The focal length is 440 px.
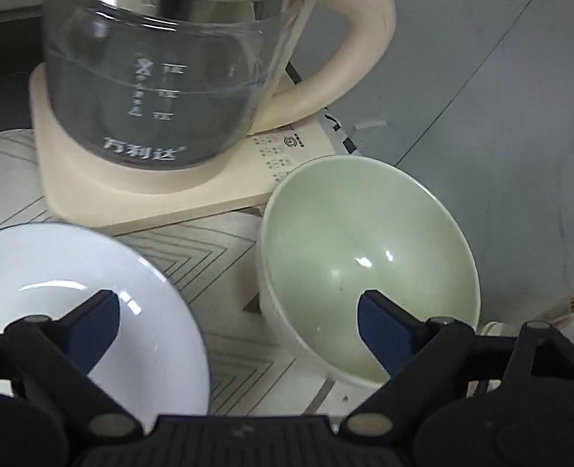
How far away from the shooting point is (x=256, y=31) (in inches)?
7.38

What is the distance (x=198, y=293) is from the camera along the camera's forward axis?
0.889ft

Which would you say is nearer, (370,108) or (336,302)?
(336,302)

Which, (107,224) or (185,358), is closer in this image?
(185,358)

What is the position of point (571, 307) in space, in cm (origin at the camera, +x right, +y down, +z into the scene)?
(41.8, 11.6, 54.1)

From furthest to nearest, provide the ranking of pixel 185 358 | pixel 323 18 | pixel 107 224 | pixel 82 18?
pixel 323 18, pixel 107 224, pixel 185 358, pixel 82 18

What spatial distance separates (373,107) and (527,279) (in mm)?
488

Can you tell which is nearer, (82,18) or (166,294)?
(82,18)

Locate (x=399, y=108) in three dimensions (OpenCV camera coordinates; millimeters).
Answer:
(216, -229, 787)

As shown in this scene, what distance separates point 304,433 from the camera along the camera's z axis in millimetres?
61

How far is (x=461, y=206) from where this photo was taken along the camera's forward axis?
0.93 meters

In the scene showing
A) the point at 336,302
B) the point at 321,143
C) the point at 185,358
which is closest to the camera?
the point at 185,358

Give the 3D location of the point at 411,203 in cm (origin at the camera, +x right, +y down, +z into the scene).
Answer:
(8.5, -1.9, 29.3)

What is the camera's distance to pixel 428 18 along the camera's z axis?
564 mm

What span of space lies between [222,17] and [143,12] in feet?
0.11

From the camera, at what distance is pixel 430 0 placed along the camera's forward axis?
0.53m

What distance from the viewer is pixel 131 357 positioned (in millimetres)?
236

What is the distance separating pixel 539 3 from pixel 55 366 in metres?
0.87

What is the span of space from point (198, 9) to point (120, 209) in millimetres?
138

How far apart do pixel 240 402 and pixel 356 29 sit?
231 millimetres

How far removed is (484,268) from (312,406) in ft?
2.57

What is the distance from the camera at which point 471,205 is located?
0.91 meters

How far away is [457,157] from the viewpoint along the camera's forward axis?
0.91m
